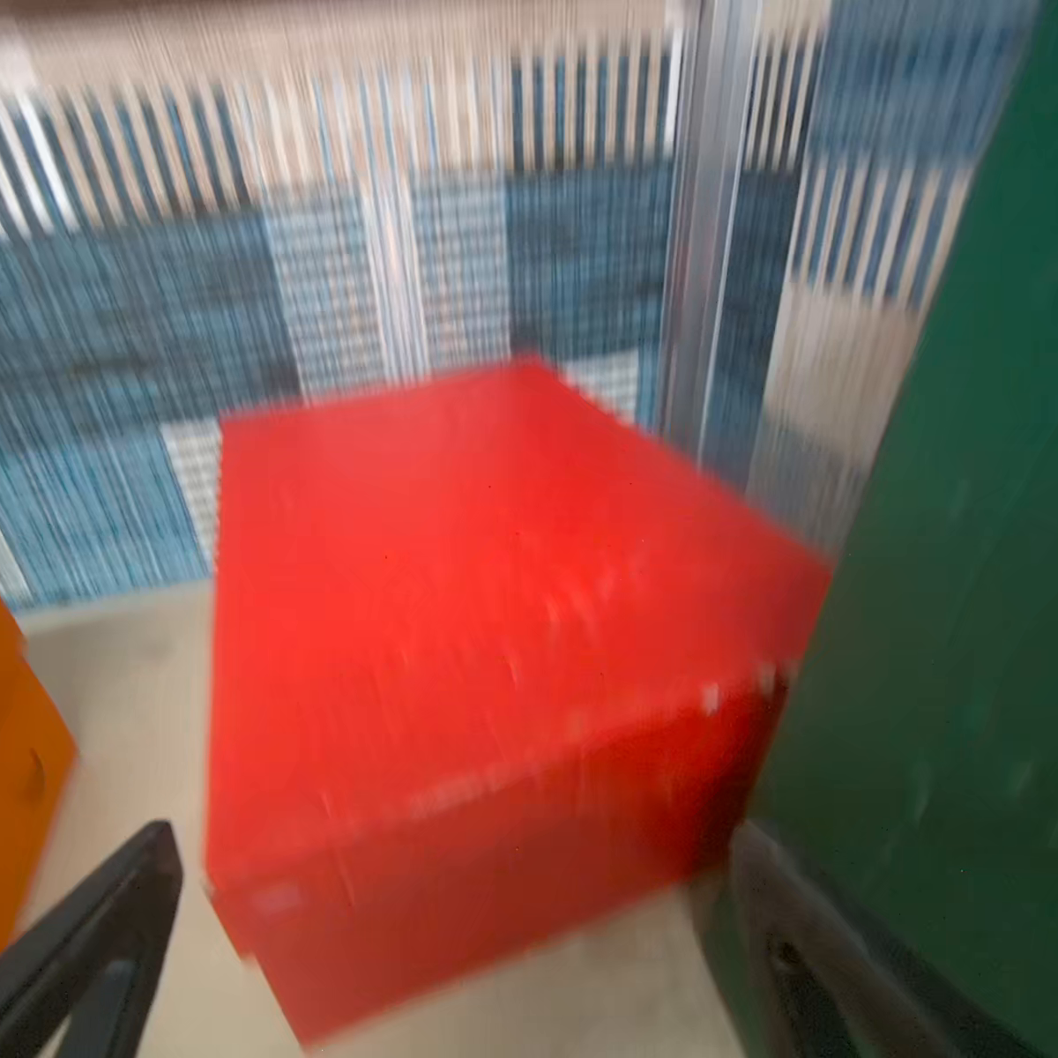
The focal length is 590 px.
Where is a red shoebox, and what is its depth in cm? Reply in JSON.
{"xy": [510, 614], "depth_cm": 24.7}
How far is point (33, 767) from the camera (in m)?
0.301
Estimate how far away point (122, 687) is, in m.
0.396
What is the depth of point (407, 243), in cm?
44.0
